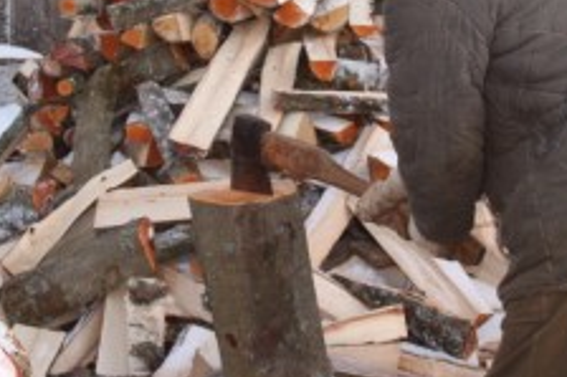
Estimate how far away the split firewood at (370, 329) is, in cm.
471.5
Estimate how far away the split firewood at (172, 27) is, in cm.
568.0
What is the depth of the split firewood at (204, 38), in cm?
573.6
